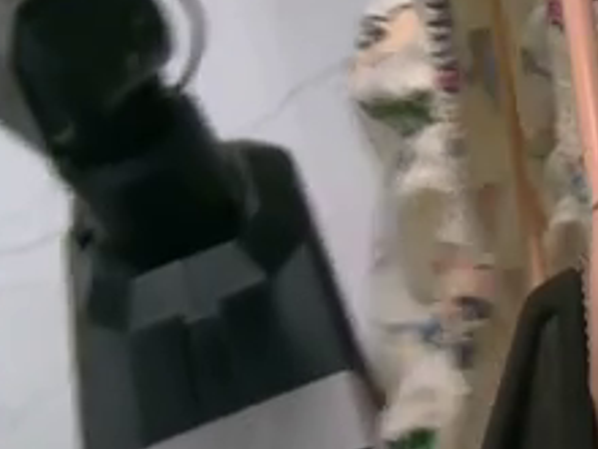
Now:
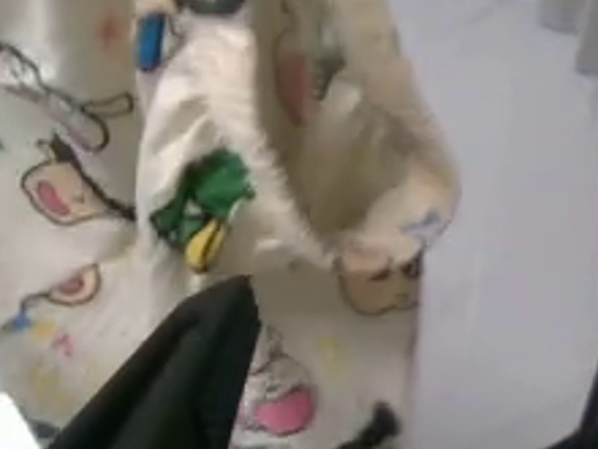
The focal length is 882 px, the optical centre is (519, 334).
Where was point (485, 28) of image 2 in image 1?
out of view
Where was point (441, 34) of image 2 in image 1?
out of view
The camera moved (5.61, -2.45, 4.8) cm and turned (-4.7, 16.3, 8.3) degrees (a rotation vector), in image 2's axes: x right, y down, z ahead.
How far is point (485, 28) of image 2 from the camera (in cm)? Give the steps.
Match in image 1: out of view, so can't triangulate
Depth by eye ≈ 184.3 cm
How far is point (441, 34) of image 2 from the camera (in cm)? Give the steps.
Match in image 1: out of view, so can't triangulate
Depth by eye ≈ 182.5 cm
